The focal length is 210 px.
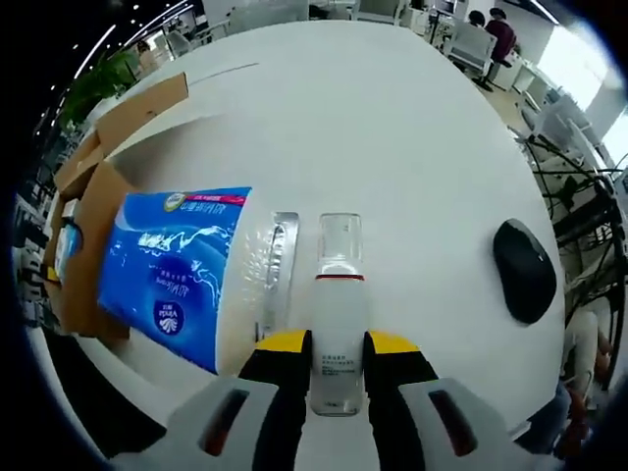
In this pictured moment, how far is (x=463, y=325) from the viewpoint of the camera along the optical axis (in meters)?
0.126

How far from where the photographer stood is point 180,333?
0.069 metres

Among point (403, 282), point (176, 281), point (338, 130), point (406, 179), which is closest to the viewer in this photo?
point (176, 281)

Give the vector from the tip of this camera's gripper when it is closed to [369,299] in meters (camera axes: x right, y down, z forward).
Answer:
(0.016, -0.015, 0.009)

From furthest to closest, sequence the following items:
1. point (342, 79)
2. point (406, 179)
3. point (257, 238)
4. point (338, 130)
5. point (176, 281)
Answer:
point (342, 79) > point (338, 130) > point (406, 179) > point (257, 238) > point (176, 281)

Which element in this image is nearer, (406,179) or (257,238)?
(257,238)

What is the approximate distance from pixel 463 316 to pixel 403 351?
0.283 feet

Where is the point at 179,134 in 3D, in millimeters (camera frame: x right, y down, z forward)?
(-217, -153, 212)

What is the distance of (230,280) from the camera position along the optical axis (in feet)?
0.279

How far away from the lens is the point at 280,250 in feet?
0.481

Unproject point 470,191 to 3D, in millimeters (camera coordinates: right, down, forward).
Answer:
(139, -48, 166)

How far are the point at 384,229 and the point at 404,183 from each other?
0.161 feet

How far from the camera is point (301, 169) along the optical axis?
0.175 m

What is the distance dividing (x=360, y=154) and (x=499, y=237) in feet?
0.488

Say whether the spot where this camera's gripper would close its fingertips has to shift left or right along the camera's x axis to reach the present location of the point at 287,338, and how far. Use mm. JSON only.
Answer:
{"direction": "left", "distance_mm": 32}

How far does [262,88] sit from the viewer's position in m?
0.234

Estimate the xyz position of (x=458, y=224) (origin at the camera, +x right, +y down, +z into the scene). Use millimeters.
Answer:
(112, -14, 154)

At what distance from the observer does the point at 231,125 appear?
20.6 centimetres

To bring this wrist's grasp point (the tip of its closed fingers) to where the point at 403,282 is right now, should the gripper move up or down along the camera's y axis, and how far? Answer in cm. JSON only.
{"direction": "up", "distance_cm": 2.5}

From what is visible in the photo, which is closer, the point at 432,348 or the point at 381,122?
the point at 432,348

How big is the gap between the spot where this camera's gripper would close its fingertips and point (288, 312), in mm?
40

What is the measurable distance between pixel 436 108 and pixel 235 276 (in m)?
0.299

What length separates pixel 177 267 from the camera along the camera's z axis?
3.08 inches

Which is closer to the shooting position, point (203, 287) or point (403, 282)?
point (203, 287)

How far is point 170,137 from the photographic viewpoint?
21.3 cm

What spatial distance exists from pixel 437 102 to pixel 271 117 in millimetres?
229

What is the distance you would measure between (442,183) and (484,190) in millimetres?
56
